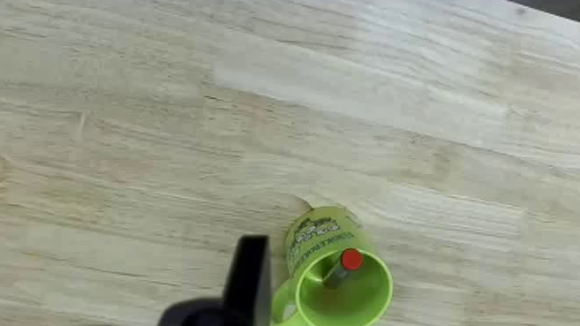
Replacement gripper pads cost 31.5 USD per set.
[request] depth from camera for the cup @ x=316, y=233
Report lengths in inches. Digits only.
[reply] 22.8
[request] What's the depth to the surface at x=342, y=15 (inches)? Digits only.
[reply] 22.5
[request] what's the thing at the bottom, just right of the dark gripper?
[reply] It's a lime green mug with printing on its side.
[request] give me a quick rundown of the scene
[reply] A view down onto a light wood surface, mostly empty. Near the bottom there's a green mug with a red-tipped object inside it, and a dark, blurry gripper part sits next to it. A bit of something dark shows in the top right corner.
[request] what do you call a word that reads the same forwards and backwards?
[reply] A palindrome
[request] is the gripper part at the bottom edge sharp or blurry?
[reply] Blurry, out of focus
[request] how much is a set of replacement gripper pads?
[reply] 31.5 USD
